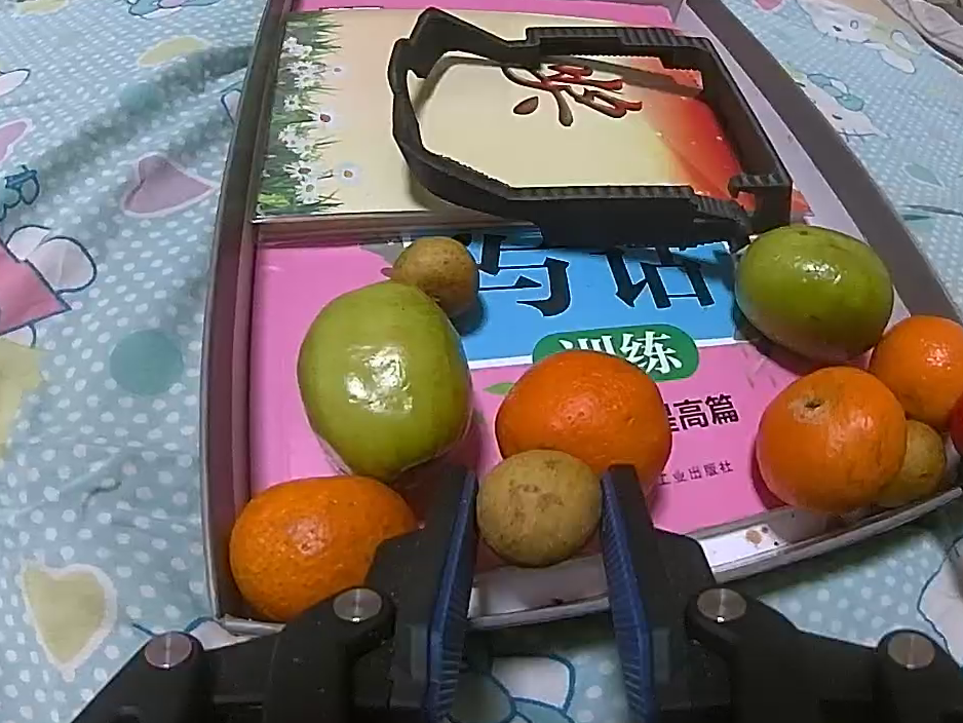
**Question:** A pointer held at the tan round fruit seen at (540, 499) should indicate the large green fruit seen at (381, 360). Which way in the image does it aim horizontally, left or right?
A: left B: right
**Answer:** A

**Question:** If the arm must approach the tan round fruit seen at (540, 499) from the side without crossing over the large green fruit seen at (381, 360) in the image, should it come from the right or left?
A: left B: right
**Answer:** B

